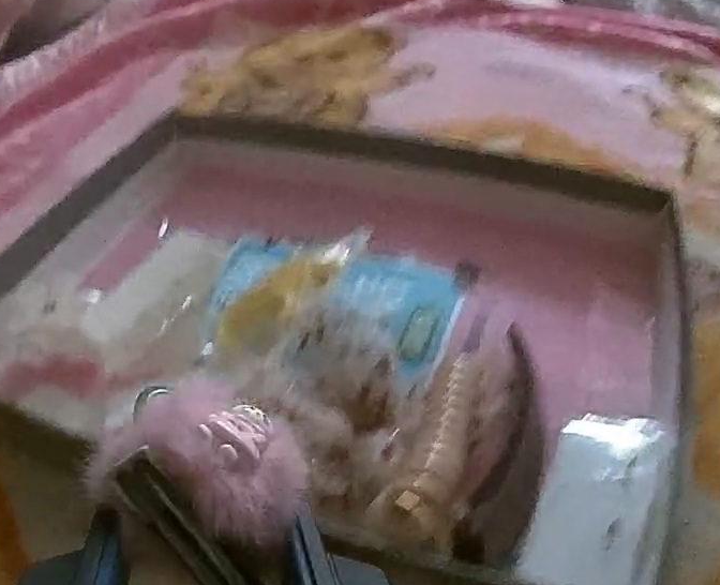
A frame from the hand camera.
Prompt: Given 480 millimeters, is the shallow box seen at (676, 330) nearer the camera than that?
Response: yes

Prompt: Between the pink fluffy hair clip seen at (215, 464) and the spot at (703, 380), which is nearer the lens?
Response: the pink fluffy hair clip seen at (215, 464)

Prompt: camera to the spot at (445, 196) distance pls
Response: 361 millimeters

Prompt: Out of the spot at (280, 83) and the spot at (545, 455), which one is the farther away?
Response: the spot at (280, 83)

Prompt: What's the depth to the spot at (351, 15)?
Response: 608 millimeters

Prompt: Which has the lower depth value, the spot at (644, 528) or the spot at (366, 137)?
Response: the spot at (644, 528)

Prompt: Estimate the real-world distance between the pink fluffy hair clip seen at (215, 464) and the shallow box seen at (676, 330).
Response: 218 millimeters

